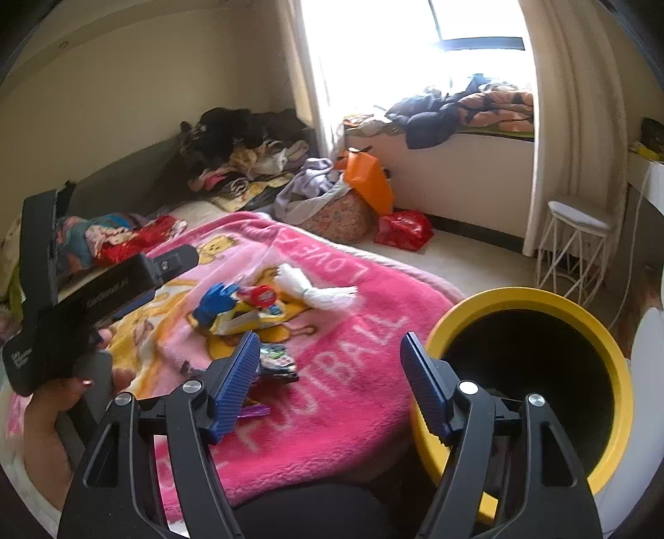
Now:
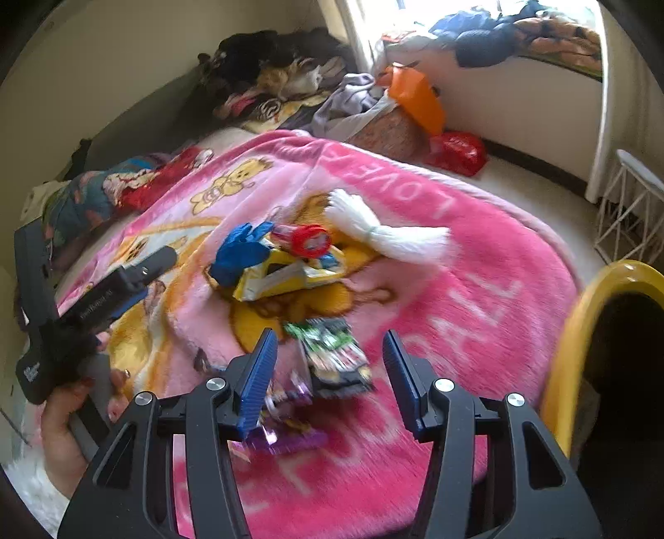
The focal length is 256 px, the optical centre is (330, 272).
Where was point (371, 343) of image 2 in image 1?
[299, 357]
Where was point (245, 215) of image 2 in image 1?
[217, 280]
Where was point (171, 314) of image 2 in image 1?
[161, 342]
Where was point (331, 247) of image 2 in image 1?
[276, 300]
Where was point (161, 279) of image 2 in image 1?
[149, 320]
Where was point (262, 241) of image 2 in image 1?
[231, 296]
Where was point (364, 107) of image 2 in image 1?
[321, 190]
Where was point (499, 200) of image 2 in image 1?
[404, 266]
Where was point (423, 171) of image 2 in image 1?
[350, 249]
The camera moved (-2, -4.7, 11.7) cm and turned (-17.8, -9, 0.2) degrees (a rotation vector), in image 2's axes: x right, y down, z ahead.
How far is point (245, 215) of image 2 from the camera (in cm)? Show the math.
Match in image 1: (217, 280)
Lens distortion: too large to triangulate
Estimated depth ~ 34.8 cm
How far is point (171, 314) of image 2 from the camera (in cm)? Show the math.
Match in image 1: (161, 342)
Lens distortion: too large to triangulate
Estimated depth ~ 24.7 cm
